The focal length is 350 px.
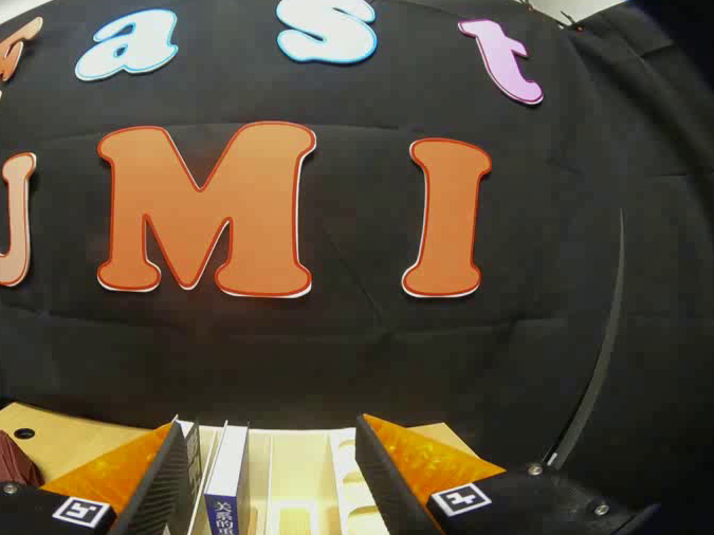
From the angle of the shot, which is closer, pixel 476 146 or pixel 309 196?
pixel 309 196

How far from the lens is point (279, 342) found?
0.552 metres

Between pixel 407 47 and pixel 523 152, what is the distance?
0.332 m

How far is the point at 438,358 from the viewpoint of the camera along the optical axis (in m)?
0.653

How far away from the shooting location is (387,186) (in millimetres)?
550

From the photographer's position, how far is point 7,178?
362 millimetres

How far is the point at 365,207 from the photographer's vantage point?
0.544 metres

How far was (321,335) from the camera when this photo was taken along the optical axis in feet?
1.862

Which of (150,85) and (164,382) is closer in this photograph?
(150,85)

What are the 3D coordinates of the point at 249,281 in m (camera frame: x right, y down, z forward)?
(-0.166, 0.025, 0.511)

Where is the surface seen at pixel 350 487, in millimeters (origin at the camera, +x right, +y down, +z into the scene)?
(15, 295, 332)

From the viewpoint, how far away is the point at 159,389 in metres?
0.527

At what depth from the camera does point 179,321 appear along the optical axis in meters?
0.498

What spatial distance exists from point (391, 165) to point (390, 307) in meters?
0.269

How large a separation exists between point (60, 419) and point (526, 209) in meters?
1.144

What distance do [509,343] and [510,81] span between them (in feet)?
2.143

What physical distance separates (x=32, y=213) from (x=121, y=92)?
30.4 cm

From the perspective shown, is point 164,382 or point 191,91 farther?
point 164,382

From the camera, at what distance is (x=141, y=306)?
47.5 centimetres

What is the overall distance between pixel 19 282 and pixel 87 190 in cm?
26.7

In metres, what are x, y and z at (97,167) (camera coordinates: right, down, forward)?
(-0.409, -0.197, 0.418)
